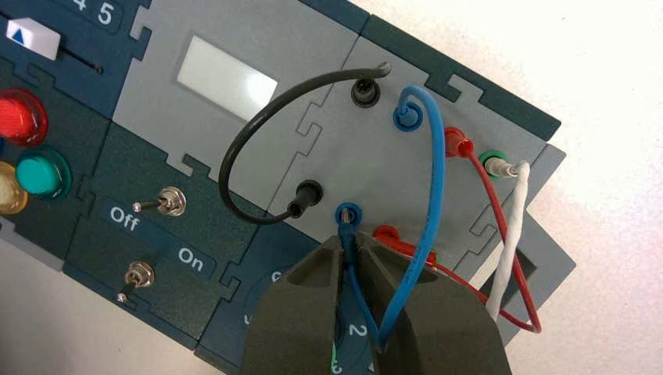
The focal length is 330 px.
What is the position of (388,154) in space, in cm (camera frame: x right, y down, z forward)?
(2.9, -1.5, 16.2)

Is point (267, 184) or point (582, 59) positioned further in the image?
point (582, 59)

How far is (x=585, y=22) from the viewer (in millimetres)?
209

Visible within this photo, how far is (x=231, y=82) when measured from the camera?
16.6cm

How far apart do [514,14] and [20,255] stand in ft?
1.54

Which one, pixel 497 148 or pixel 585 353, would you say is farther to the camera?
pixel 585 353

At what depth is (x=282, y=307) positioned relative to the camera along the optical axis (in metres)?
0.08

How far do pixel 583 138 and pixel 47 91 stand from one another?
332mm

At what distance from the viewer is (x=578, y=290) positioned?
9.78 inches

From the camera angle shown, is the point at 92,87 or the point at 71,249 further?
the point at 71,249

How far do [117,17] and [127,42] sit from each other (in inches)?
0.49

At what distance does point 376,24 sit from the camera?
15.0 cm

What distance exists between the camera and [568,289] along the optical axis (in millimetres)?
249

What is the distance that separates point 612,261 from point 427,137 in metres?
0.20

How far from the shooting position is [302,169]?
6.69 inches

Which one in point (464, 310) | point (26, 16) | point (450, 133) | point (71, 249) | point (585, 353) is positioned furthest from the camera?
point (585, 353)

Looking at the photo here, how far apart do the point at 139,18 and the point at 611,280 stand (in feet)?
1.14

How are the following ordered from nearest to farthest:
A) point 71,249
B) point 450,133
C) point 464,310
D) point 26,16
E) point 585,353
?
point 464,310 → point 450,133 → point 26,16 → point 71,249 → point 585,353

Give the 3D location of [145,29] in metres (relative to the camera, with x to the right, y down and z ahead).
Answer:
(-0.093, -0.079, 0.166)

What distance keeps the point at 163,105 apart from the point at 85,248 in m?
0.11

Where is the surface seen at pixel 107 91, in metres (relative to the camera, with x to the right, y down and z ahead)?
(-0.119, -0.050, 0.176)

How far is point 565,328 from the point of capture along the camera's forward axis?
0.26 metres

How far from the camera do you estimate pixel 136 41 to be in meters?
0.17
